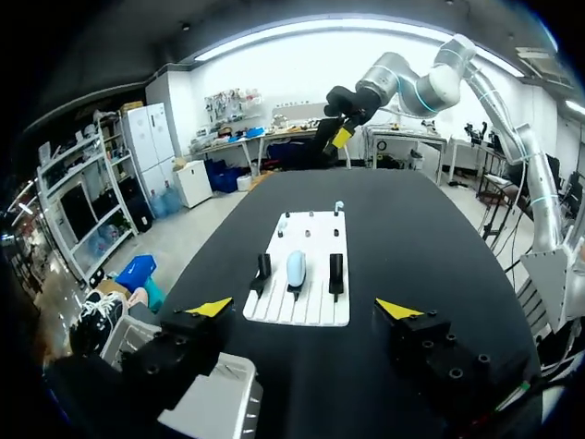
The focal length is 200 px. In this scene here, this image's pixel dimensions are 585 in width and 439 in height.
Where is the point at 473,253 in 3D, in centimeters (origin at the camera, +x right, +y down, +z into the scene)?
(38.2, 6.7, 27.5)

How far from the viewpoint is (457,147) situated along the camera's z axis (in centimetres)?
229.7

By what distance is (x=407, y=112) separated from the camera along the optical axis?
1.313 ft

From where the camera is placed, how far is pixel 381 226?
1.354 feet

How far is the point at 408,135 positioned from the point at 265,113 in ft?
7.32

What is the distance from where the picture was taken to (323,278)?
30.7cm

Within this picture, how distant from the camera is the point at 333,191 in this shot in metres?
0.60

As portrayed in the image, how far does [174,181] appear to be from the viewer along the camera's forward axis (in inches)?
103.57

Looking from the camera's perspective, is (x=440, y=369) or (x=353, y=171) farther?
(x=353, y=171)

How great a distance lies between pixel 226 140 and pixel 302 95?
1404 mm

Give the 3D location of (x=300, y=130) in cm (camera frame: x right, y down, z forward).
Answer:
(9.7, -121.2, 247.0)

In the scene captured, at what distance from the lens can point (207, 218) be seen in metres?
2.31

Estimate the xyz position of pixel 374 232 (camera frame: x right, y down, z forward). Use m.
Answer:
(0.179, 0.027, 0.400)

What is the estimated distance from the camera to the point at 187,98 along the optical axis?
113.21 inches

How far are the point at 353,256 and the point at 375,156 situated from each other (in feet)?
7.44

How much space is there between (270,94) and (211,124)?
1306 mm

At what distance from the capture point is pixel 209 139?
9.988ft

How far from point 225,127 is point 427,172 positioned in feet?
11.45

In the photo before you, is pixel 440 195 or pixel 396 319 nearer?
pixel 396 319

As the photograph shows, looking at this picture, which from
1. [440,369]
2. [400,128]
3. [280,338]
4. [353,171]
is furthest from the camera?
[400,128]

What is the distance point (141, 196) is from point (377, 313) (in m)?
3.39

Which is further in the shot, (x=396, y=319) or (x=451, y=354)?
(x=396, y=319)

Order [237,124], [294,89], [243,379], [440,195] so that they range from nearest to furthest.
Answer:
[243,379], [440,195], [294,89], [237,124]
